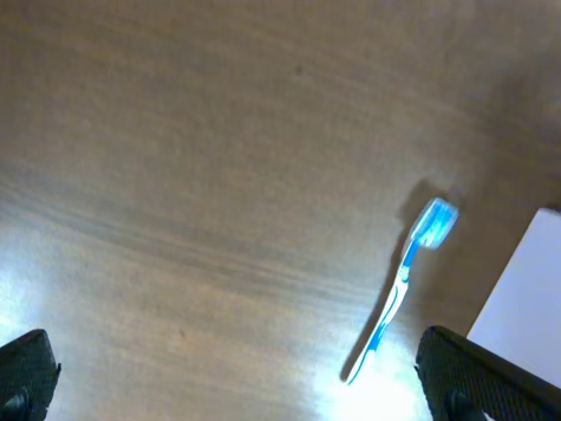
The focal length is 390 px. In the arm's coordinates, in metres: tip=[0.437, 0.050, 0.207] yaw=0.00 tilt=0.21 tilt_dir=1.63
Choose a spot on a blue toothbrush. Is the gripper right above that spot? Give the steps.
Blue toothbrush: at (432, 226)
Spot straight below the gripper: (243, 188)
Offset right in the picture: about 0.148 m
Offset up in the picture: about -0.025 m
Picture right, in the arm's axes = (cos(yaw), sin(yaw)) = (cos(0.00), sin(0.00)) = (1.000, 0.000)
Picture up, in the arm's axes = (-sin(yaw), cos(yaw)) = (0.000, 1.000)
Move = offset right * picture right + offset up * picture up = 0.148 * (1.000, 0.000) + (-0.025) * (0.000, 1.000) = (0.148, -0.025) m
Goal = tip + move = (0.437, 0.050) + (0.148, -0.025) = (0.585, 0.025) m
Distance to move = sqrt(0.148^2 + (-0.025)^2) = 0.150 m
Lined up (within 0.02 m)? 0.150 >= 0.02, so no
